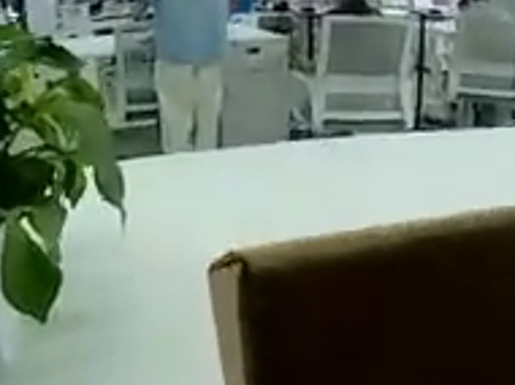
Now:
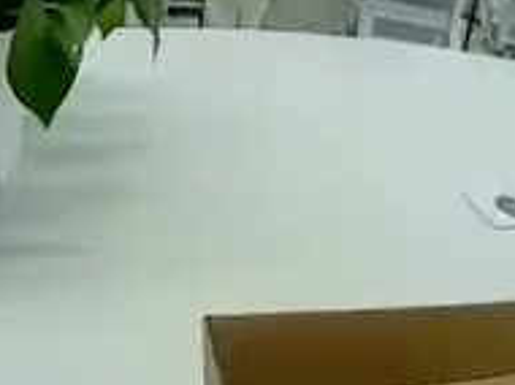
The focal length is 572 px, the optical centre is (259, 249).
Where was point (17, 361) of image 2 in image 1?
out of view
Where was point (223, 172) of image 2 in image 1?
[202, 321]
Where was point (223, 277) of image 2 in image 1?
out of view
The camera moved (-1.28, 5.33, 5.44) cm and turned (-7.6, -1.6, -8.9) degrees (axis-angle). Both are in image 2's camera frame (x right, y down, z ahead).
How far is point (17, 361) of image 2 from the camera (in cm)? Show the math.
Match in image 1: out of view, so can't triangulate
Depth by eye ≈ 27.8 cm
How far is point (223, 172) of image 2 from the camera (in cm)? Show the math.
Match in image 1: (202, 321)
Lens distortion: small
Without the rotation = (202, 321) rotated by (7.6, 1.6, 8.9) degrees = (214, 237)
Disparity in y = 237 − 172 = 65 px
Pixels from centre = 237 − 249 = -12 px
Depth = (focal length × move down − pixels from centre × move ahead) / disparity = (572 × 5.33 − (-12) × 5.44) / 65 = (3048.76 − (-65.28)) / 65 = 3114.04 / 65 = 47.9 cm
